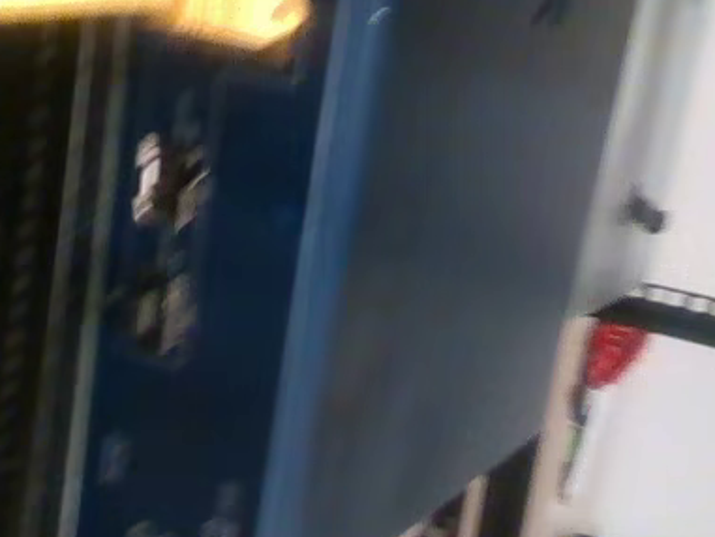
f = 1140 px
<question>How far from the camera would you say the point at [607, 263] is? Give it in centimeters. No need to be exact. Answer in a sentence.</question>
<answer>The distance from the camera to the point at [607, 263] is 69 centimeters.</answer>
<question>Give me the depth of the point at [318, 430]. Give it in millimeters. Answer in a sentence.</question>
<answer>The depth of the point at [318, 430] is 229 millimeters.</answer>
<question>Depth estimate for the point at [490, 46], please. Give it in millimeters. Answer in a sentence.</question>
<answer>In camera coordinates, the point at [490, 46] has a depth of 268 millimeters.</answer>
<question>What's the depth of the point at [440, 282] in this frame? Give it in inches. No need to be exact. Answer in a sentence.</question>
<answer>The range from the camera to the point at [440, 282] is 11 inches.</answer>
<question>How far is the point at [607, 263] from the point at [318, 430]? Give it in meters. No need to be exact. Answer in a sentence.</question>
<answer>Measured point to point, the point at [607, 263] and the point at [318, 430] are 0.49 meters apart.</answer>
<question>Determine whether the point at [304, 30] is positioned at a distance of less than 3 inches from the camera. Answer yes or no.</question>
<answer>no</answer>
